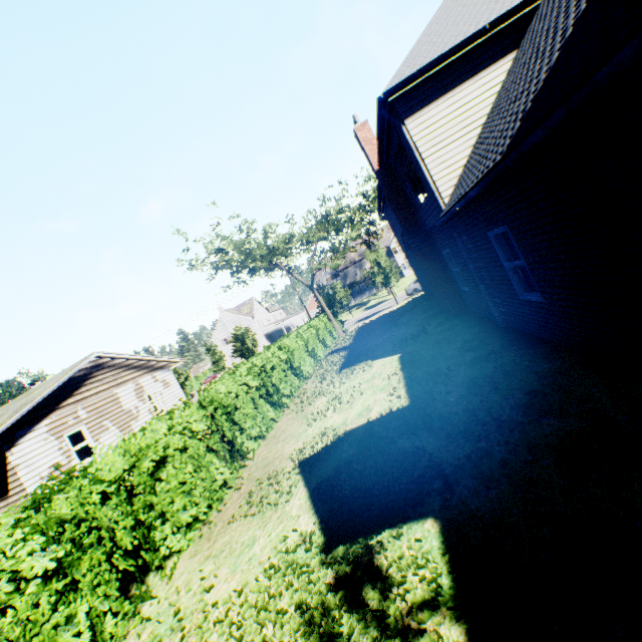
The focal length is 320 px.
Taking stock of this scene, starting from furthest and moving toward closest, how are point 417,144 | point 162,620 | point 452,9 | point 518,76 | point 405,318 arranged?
point 405,318 > point 452,9 > point 417,144 > point 518,76 > point 162,620

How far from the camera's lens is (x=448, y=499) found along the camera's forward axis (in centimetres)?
411

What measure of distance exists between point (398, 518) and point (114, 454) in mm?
6054

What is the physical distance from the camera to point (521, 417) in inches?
188

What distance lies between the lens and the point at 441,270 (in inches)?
502

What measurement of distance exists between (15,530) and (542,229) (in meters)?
8.90

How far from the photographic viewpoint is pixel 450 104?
831cm

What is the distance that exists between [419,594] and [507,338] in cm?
656

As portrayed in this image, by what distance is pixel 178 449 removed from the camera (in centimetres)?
741

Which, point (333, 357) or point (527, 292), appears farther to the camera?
point (333, 357)

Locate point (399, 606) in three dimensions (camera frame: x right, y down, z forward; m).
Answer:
(0.77, 2.78, 3.12)

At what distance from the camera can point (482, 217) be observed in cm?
673

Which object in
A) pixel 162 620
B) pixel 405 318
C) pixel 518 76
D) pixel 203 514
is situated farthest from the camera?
pixel 405 318

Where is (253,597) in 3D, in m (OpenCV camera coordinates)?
(-0.88, 3.60, 4.18)

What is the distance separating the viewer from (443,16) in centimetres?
1005

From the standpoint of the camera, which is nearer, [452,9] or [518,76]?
[518,76]

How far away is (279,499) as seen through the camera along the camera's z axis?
627cm

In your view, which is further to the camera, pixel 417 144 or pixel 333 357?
pixel 333 357

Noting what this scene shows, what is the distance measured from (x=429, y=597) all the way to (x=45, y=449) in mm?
16444

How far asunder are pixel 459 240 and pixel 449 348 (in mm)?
3032

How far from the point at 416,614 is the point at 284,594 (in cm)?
180

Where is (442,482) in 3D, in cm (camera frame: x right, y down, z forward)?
(166, 220, 438)

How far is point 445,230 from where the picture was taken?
9.88 metres
